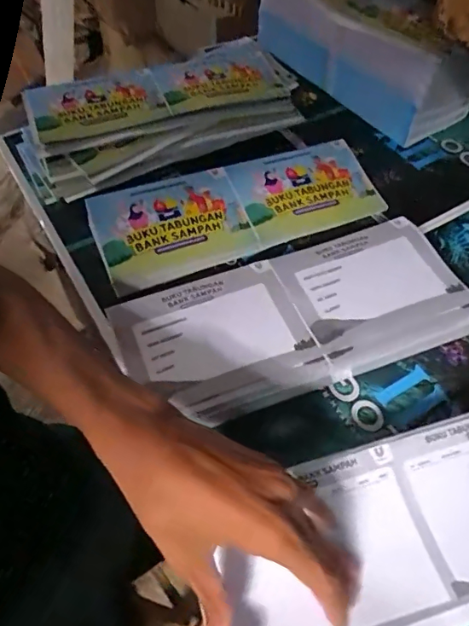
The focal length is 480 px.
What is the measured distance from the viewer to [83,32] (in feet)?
5.423

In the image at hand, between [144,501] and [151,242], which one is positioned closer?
[144,501]

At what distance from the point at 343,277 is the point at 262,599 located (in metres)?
0.266

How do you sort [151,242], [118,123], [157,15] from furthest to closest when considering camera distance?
[157,15] > [118,123] > [151,242]

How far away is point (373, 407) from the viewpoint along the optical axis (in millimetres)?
407

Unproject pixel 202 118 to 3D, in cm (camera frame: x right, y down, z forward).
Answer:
(-3.8, -23.1, 57.4)

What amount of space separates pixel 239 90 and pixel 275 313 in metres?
0.332

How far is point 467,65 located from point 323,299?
1.181ft

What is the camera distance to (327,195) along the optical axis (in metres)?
0.534

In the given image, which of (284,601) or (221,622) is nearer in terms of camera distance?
(221,622)

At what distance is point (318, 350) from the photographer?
401mm

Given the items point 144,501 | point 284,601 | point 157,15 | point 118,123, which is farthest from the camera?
point 157,15

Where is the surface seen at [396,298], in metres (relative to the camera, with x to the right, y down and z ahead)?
(0.144, -0.012, 0.431)

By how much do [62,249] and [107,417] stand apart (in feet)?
0.898

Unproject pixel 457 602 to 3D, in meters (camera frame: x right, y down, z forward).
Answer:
(0.138, 0.179, 0.300)

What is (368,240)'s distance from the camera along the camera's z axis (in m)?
0.470

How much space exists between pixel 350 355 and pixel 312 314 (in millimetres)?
49

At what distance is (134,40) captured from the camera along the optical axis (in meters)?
1.148

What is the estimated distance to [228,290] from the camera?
433 mm

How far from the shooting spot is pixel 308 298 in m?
0.433

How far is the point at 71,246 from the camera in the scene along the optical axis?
1.665 feet

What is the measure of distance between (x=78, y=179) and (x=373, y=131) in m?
0.366

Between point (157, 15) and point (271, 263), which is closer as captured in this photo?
point (271, 263)
